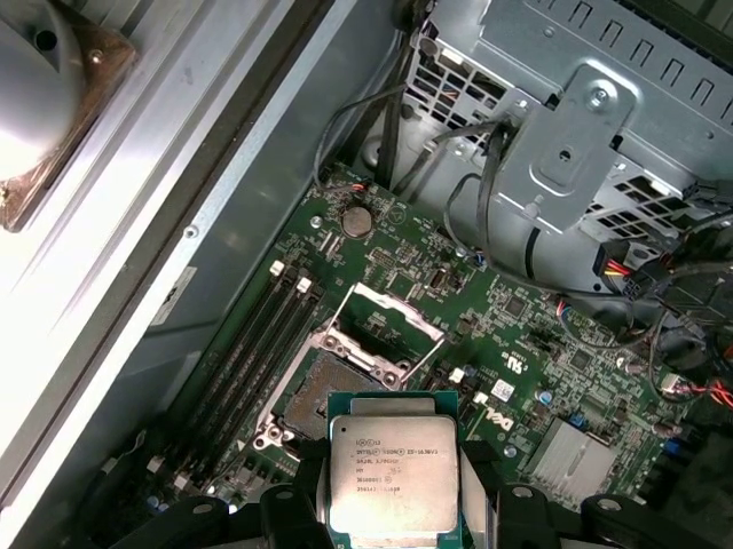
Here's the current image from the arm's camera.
<question>What depth would a depth sensor at the camera report for the cpu cover seen at <397, 307>?
(A) 1536 mm (B) 309 mm (C) 900 mm (D) 527 mm</question>
<answer>B</answer>
<question>Could you check which is nearer to the camera, point <388, 397> or point <424, 297>?
(A) point <388, 397> (B) point <424, 297></question>
<answer>A</answer>
<question>i need the depth for point <617, 442>
(A) 138 mm (B) 310 mm (C) 466 mm (D) 207 mm</question>
<answer>B</answer>
<question>Point <226, 46> — depth?
(A) 1379 mm (B) 661 mm (C) 317 mm (D) 2873 mm</question>
<answer>C</answer>
<question>What depth does the camera see point <417, 127> at?
(A) 211 mm (B) 330 mm</question>
<answer>B</answer>
<question>Tell me how far into the scene point <477, 142> sits, measured from the camera.
(A) 987 mm (B) 177 mm (C) 313 mm (D) 556 mm</question>
<answer>C</answer>
<question>From the camera, how far is point <239, 430>?
(A) 150 mm (B) 303 mm</question>
<answer>B</answer>
<question>Estimate the true distance between the cpu cover seen at <397, 307> and point <424, 297>. In mm, please. A rough figure will do.</question>
<answer>19 mm</answer>
